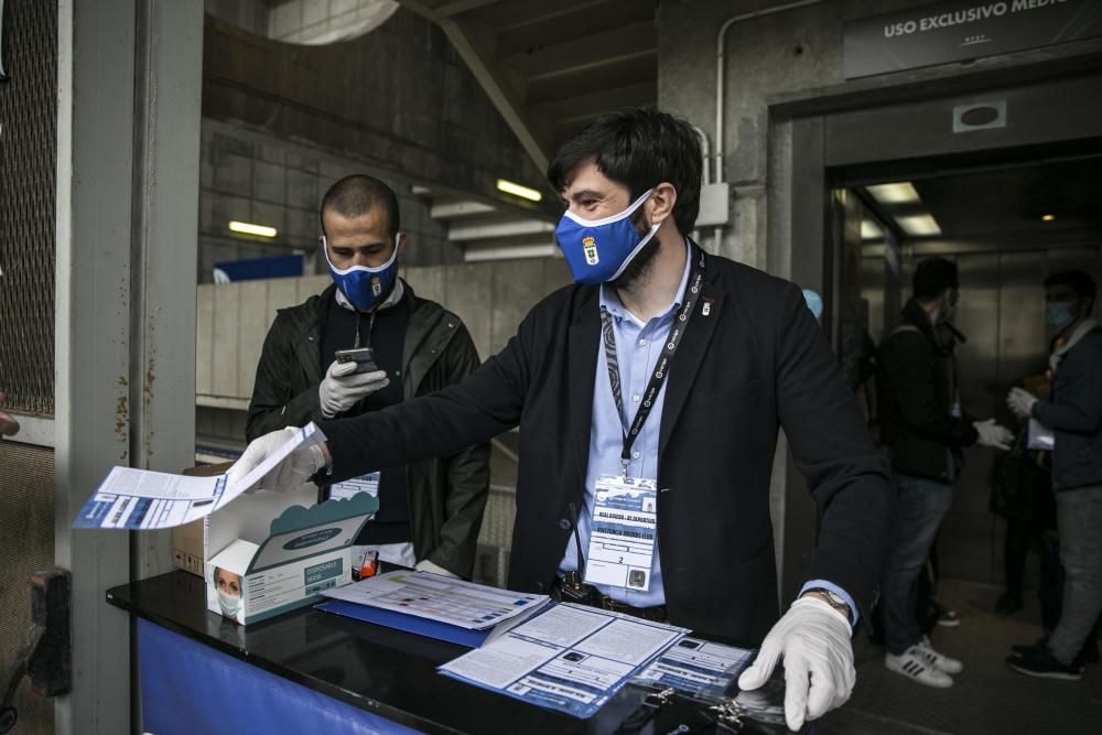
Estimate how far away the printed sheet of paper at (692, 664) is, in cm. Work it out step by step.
Edge pixels: (631, 681), (753, 655)
Physical size ≈ 19.7 cm
Apparent size = √((753 − 631)² + (681 − 655)²) = 125 px
Focal length ≈ 730 px
Depth = focal length × physical size / apparent size = 730 × 19.7 / 125 = 115.0 cm
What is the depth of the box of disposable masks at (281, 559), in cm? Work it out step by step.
Edge pixels: (208, 520), (370, 519)
Physical size ≈ 32.1 cm
Apparent size = √((370 − 208)² + (520 − 519)²) = 162 px
Depth = focal length × physical size / apparent size = 730 × 32.1 / 162 = 144.6 cm
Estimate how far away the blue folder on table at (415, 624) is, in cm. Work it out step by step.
Edge pixels: (316, 607), (485, 639)
Physical size ≈ 31.2 cm
Apparent size = √((485 − 316)² + (639 − 607)²) = 172 px
Depth = focal length × physical size / apparent size = 730 × 31.2 / 172 = 132.4 cm
